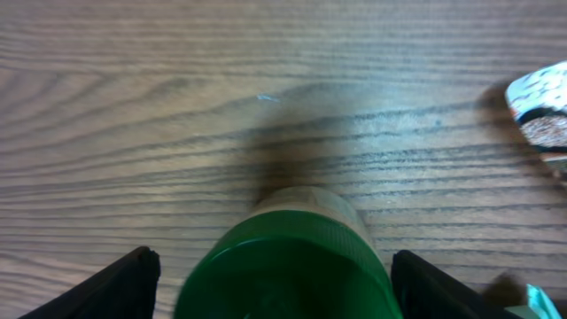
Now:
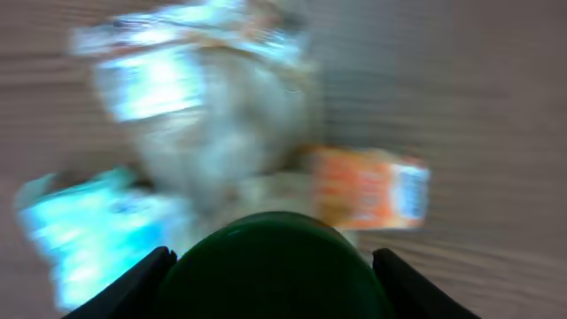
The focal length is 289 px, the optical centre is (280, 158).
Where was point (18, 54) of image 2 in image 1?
[341, 112]
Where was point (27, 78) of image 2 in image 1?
[349, 144]
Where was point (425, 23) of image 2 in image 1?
out of view
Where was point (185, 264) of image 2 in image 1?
on the gripper
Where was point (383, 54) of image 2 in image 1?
out of view
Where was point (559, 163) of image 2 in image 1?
out of view
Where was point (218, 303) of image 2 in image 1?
on the gripper
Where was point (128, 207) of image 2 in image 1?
out of view
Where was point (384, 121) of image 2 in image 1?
out of view
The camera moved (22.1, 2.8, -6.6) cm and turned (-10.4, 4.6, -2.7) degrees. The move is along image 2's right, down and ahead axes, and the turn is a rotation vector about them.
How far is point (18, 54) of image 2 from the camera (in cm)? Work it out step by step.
Match in image 1: (341, 112)
Lens distortion: small
Without the rotation = (341, 112) rotated by (10.4, -4.6, 2.7) degrees = (323, 60)
Parallax in x = 323 - 18 = 305 px
Pixels from centre = 323 - 280 = 43 px
Depth = (focal length × move right - pixels from centre × move ahead) / parallax = (289 × 22.1 - 43 × (-6.6)) / 305 = (6386.9 - (-283.8)) / 305 = 6670.7 / 305 = 21.9 cm
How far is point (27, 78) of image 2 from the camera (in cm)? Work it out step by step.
Match in image 1: (349, 144)
Lens distortion: small
Without the rotation = (349, 144) rotated by (10.4, -4.6, 2.7) degrees = (328, 94)
Parallax in x = 328 - 27 = 301 px
Pixels from centre = 328 - 280 = 48 px
Depth = (focal length × move right - pixels from centre × move ahead) / parallax = (289 × 22.1 - 48 × (-6.6)) / 301 = (6386.9 - (-316.8)) / 301 = 6703.7 / 301 = 22.3 cm
